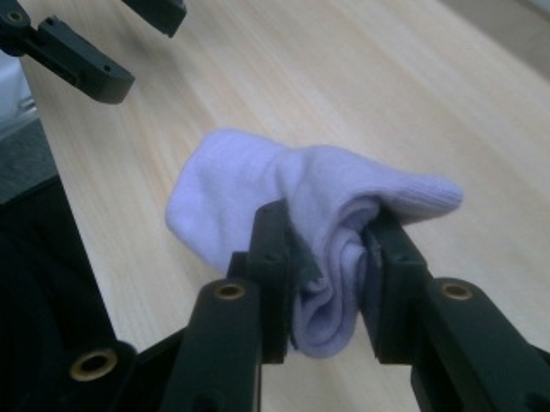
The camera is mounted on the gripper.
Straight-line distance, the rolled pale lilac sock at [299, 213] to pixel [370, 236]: 2 cm.
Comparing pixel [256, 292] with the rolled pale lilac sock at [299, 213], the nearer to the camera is pixel [256, 292].
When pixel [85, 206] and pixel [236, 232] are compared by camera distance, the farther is pixel [85, 206].
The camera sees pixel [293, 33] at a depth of 22 cm.
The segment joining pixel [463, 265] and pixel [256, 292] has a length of 12 cm.
